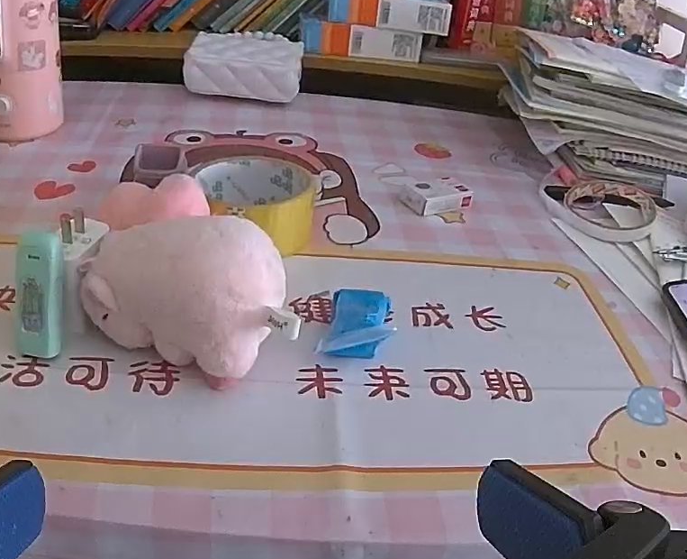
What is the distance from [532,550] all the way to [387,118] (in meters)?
0.653

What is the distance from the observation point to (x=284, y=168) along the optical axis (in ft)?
1.613

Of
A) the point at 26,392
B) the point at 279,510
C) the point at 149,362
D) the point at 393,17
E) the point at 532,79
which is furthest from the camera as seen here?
the point at 393,17

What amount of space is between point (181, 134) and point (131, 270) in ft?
1.066

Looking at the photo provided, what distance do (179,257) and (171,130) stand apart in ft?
1.113

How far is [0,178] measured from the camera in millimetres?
509

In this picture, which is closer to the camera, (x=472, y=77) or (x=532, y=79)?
(x=532, y=79)

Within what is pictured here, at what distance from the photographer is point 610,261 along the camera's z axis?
526 millimetres

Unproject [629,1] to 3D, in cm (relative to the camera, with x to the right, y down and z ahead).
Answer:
(38.6, -36.3, 77.8)

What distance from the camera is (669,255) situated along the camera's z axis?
1.691 ft

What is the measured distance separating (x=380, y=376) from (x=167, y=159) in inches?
9.16

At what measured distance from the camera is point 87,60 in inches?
29.85

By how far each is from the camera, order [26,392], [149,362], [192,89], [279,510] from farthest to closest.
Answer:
[192,89]
[149,362]
[26,392]
[279,510]

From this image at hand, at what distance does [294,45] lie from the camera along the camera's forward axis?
0.724m

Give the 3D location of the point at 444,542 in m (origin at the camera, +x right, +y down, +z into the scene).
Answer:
(0.047, 0.116, 0.283)

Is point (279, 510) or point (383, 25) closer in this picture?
point (279, 510)

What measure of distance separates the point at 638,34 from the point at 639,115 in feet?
0.924

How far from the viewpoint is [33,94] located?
55.8 centimetres

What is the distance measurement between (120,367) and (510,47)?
74.4 centimetres

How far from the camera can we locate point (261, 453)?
312 mm

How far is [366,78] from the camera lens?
79.3 cm

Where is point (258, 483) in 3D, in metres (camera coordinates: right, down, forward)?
(-0.038, 0.093, 0.297)

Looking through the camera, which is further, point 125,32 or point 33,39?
point 125,32
